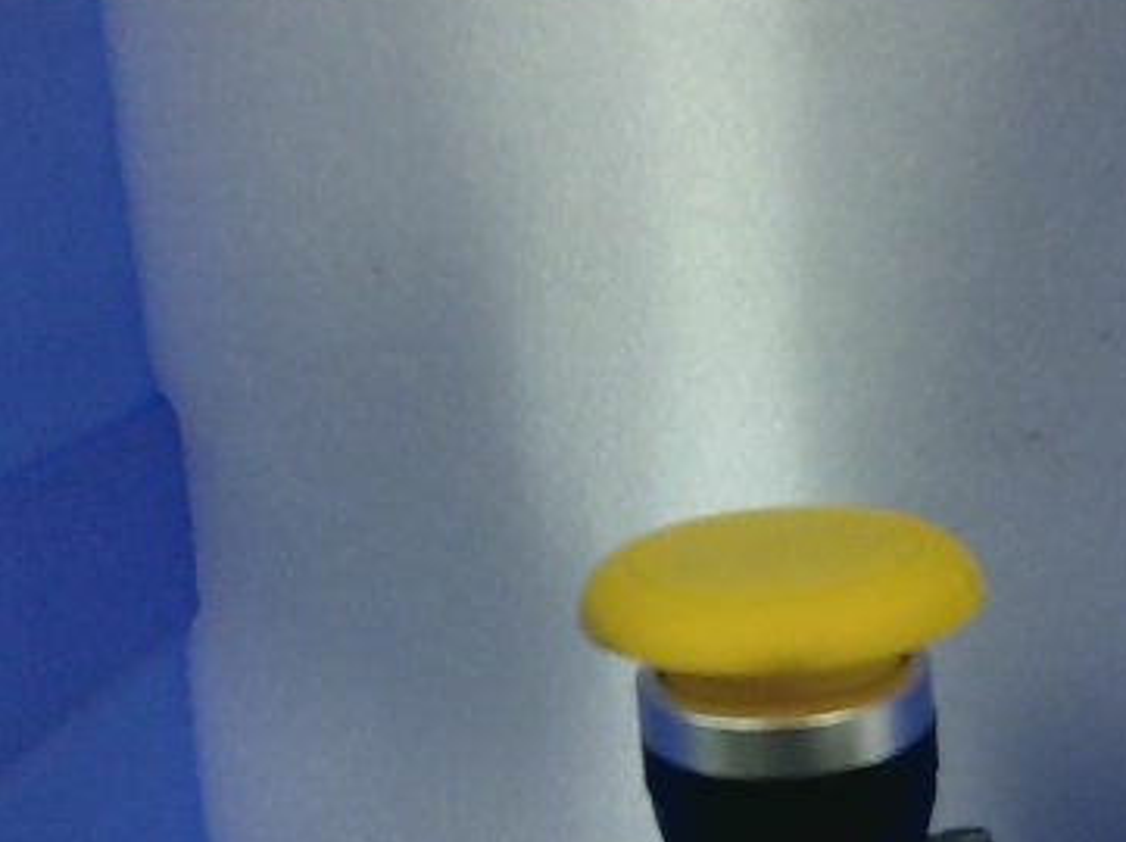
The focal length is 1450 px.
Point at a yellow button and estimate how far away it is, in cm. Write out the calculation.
Pixel: (809, 597)
Edges: (581, 603), (977, 603)
Apparent size = 977 − 581 = 396 px
True size ≈ 4.2 cm
Distance = focal length × true size ÷ apparent size = 1450 × 4.2 ÷ 396 = 15.4 cm
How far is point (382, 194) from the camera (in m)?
0.217
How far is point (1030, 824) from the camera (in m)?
0.241
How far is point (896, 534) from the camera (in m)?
0.158
